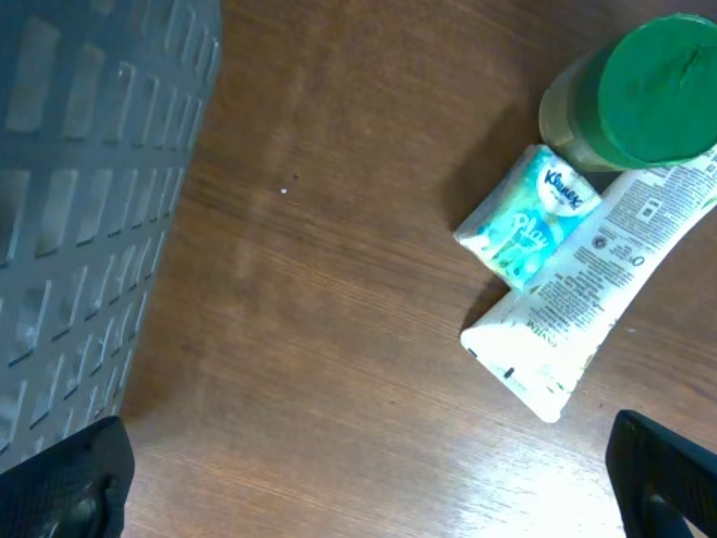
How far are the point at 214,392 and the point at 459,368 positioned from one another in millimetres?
169

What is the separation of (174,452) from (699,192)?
0.37m

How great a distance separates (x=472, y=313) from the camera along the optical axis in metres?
0.32

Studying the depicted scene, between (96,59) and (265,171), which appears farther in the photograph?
(265,171)

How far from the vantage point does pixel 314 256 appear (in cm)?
31.8

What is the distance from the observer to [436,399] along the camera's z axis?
0.33 metres

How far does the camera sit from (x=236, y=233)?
0.32 m

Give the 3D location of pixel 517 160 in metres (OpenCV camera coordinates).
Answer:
(0.100, -0.068, 0.302)

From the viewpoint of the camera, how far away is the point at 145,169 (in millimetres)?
208

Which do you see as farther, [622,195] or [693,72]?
[622,195]

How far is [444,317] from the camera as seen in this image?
0.32 m

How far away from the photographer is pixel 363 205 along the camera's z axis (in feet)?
1.02

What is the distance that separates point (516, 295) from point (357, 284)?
0.10 m

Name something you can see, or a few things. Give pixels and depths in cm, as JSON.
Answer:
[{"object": "grey basket", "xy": [29, 195], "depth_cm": 12.9}]

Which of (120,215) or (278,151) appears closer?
(120,215)

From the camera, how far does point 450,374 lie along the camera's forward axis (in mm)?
328

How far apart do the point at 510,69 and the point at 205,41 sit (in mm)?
177

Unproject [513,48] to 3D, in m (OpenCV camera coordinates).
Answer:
(0.094, -0.134, 0.291)
